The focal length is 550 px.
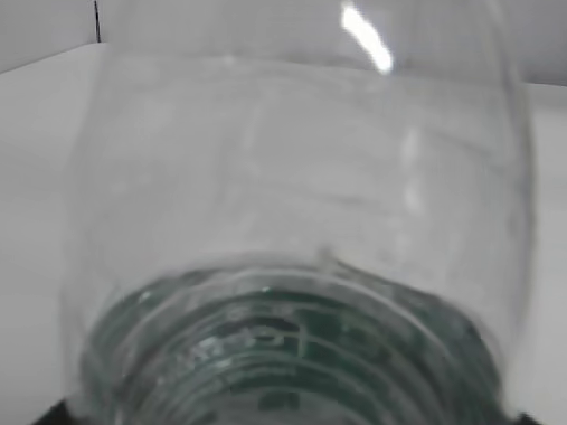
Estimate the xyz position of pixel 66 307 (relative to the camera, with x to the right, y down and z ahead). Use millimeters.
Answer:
(-94, 41, 237)

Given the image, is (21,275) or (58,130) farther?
(58,130)

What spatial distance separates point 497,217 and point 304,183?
0.12m

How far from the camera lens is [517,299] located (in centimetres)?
26.5

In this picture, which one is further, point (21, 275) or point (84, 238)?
point (84, 238)

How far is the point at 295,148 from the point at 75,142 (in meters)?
0.15

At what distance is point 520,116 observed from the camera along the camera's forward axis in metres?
0.47

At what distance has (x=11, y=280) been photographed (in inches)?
9.62

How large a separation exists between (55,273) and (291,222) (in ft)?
0.43

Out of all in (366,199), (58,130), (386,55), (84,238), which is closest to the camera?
(84,238)

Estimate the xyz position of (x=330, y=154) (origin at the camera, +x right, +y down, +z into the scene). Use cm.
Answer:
(3.3, -4.1, 38.9)

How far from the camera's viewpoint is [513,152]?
0.41m

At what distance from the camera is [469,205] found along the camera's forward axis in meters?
0.34

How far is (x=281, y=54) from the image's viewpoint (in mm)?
507

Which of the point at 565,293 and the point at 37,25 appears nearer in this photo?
the point at 565,293

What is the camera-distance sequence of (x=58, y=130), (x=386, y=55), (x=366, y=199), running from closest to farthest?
1. (x=366, y=199)
2. (x=58, y=130)
3. (x=386, y=55)

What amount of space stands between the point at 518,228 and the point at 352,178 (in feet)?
0.34

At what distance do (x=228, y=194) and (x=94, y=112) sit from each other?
16.2 cm

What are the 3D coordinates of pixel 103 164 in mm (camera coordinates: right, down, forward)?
(-117, -31, 354)

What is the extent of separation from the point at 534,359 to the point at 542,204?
5.69 inches

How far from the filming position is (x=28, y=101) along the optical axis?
445mm

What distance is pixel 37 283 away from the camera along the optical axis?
0.24 m

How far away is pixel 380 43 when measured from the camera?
1.688 ft
